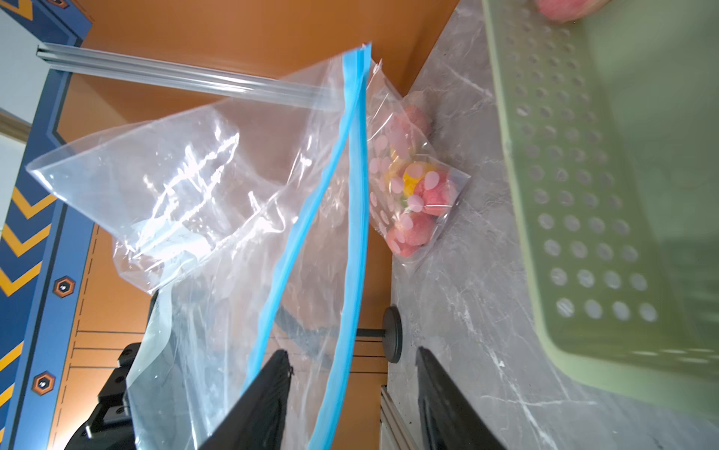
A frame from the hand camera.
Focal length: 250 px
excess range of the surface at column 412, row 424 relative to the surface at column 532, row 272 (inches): 12.6
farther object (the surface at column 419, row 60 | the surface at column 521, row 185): surface at column 419, row 60
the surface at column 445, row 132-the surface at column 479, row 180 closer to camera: surface at column 479, row 180
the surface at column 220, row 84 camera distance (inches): 26.9
